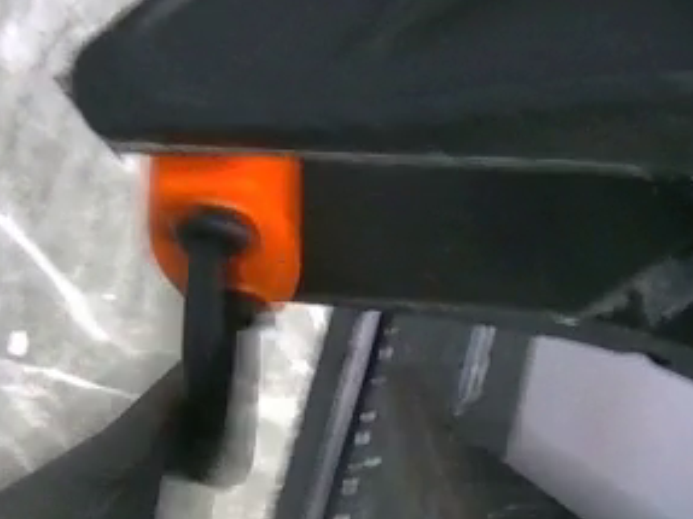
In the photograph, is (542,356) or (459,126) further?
(542,356)

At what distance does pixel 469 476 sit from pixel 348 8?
0.182 feet

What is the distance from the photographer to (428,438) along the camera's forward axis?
18.47 inches

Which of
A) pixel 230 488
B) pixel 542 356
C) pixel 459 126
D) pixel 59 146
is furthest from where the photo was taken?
pixel 542 356

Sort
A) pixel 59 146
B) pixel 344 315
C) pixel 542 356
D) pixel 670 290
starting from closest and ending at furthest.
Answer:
pixel 670 290, pixel 59 146, pixel 344 315, pixel 542 356

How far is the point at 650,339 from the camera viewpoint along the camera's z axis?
0.489ft

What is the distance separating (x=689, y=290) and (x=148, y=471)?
8.6cm

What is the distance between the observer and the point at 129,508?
0.392 feet

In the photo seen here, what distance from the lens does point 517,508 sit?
3.57 inches

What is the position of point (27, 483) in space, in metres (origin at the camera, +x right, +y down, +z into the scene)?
(-0.032, 0.022, 0.093)

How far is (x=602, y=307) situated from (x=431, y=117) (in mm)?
59

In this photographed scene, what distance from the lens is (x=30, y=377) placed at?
1.047 feet

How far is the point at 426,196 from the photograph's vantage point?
0.514 feet

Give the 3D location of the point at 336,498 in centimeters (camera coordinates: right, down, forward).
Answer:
(-0.4, 10.8, 42.7)

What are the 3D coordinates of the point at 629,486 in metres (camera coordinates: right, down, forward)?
(0.184, 0.148, 0.614)

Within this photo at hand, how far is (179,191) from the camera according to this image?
119mm

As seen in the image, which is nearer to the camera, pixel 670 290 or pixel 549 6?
pixel 549 6

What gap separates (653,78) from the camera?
0.093 meters

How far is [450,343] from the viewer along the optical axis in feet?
1.583

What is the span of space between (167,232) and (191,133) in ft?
0.059

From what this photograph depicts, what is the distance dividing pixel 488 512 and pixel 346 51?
5.3cm

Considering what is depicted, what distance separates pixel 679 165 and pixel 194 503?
0.997 ft

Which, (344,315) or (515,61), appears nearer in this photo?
(515,61)
